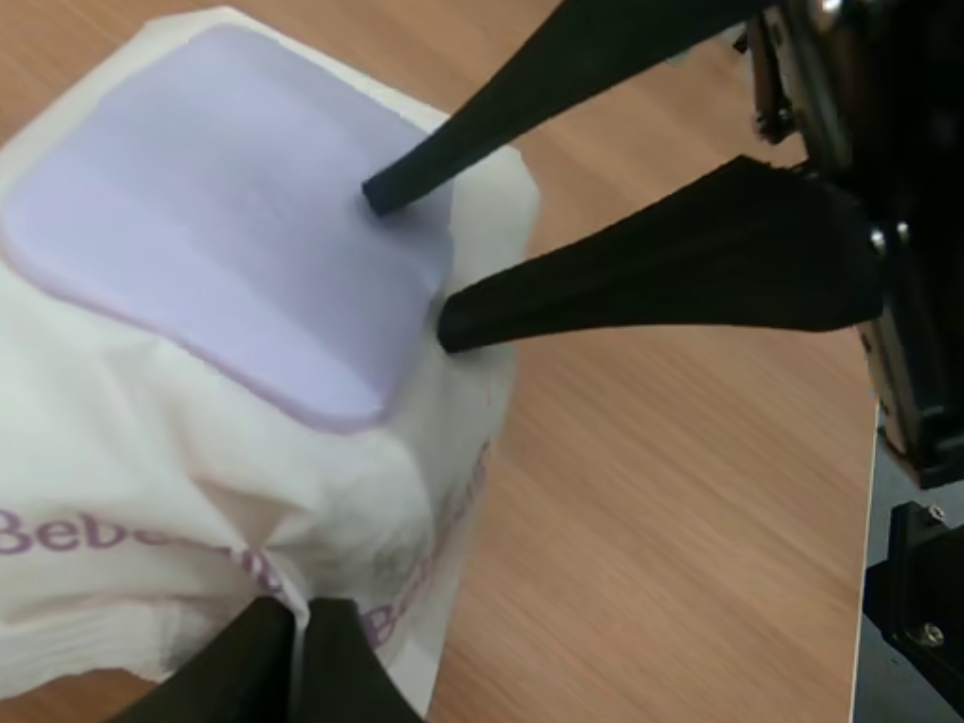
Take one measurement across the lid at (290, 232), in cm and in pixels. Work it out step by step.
Real size ~ 7.5 cm
Edges: (80, 125), (431, 304)
Size in the image = sqrt((431 - 80)**2 + (304 - 125)**2) = 394 px
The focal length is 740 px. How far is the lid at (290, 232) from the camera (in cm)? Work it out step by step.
Distance from the camera = focal length * real size / size in the image = 740 * 7.5 / 394 = 14.1 cm
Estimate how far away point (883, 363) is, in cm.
13.0
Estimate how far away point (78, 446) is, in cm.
11.3
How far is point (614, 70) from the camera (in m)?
0.115
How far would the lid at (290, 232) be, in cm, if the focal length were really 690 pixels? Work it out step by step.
Distance from the camera = focal length * real size / size in the image = 690 * 7.5 / 394 = 13.1 cm
